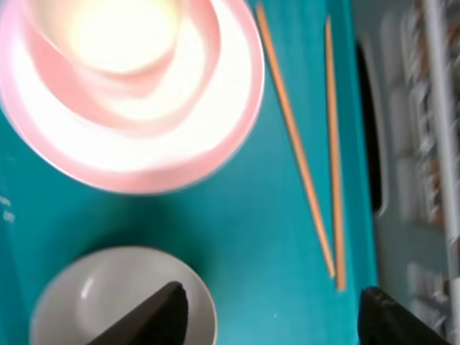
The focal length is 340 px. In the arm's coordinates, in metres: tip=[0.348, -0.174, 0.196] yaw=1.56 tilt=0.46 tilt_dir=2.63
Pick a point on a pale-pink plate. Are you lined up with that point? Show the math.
Pale-pink plate: at (124, 163)
Going straight down, the gripper lands at: (220, 207)
Error right in the image: about -0.073 m
Error up in the image: about 0.037 m
Image right, in the arm's axes = (cos(yaw), sin(yaw)) = (cos(1.56), sin(1.56)) = (0.011, 1.000)
Image up, in the arm's axes = (-sin(yaw), cos(yaw)) = (-1.000, 0.011)
Move = error right * image right + error up * image up = -0.073 * (0.011, 1.000) + 0.037 * (-1.000, 0.011) = (-0.038, -0.073) m
New position = tip + move = (0.348, -0.174) + (-0.038, -0.073) = (0.310, -0.247) m
Length of the move = sqrt((-0.038)^2 + (-0.073)^2) = 0.082 m
Lined up (within 0.02 m)? 0.082 >= 0.02, so no
